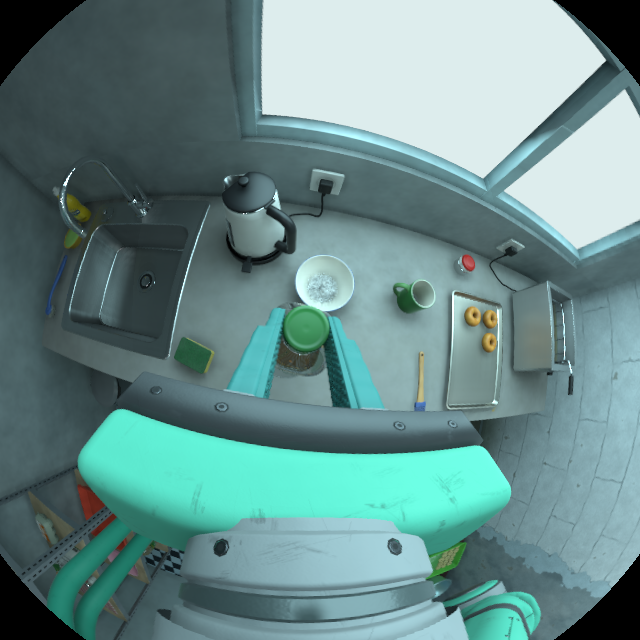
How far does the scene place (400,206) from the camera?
0.623 m

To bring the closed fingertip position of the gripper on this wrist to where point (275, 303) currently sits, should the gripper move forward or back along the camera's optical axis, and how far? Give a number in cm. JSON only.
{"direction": "forward", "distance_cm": 42.0}

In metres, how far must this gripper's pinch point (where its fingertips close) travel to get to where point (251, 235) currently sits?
0.390

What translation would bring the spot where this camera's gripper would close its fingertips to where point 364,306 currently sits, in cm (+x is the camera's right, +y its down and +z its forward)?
(13.8, -4.2, 45.4)

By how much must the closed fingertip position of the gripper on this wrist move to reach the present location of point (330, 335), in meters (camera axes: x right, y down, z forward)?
(0.021, 0.007, -0.036)

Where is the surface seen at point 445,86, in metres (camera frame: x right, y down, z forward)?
(0.255, -0.474, 0.268)

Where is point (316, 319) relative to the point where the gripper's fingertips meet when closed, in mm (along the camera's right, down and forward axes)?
(11, -5, -29)

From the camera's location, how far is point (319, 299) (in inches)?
24.78

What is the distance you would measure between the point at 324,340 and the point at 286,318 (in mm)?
33

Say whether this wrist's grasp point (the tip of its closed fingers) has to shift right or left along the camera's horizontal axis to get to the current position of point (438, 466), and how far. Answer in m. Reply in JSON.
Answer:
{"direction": "right", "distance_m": 0.048}

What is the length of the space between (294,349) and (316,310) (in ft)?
0.110

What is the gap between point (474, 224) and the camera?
1.994ft

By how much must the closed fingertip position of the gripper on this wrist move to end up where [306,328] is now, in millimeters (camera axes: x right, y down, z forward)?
(4, 2, -31)

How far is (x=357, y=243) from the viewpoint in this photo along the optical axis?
2.272ft

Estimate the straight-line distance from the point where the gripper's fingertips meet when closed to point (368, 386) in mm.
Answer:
106

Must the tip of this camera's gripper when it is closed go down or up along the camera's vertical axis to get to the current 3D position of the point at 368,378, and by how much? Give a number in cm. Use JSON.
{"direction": "down", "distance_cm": 2.6}

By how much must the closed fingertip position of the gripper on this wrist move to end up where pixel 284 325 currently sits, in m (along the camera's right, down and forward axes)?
(-0.013, 0.000, -0.033)

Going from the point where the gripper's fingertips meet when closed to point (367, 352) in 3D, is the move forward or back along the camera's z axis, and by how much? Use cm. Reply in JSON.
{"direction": "forward", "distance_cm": 43.4}

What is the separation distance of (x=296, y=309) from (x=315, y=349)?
0.033 meters

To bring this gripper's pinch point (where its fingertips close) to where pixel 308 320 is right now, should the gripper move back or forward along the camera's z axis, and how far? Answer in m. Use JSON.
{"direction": "back", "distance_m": 0.030}
